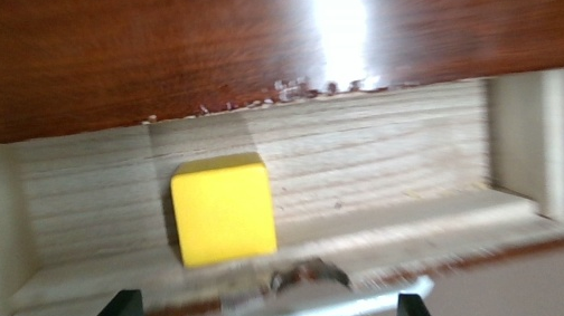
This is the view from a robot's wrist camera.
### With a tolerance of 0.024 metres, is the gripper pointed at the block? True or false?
False.

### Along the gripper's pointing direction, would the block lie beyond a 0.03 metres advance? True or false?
True.

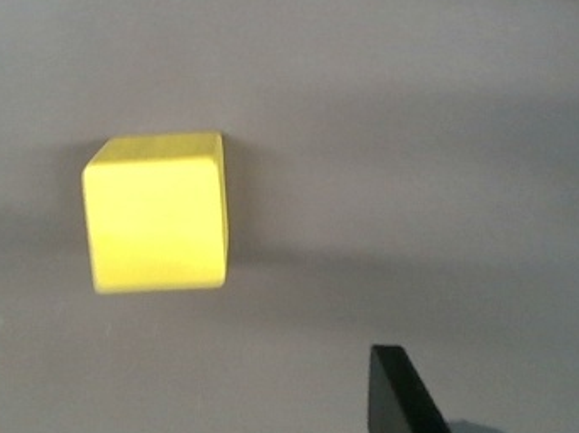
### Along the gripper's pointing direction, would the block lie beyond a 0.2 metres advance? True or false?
False.

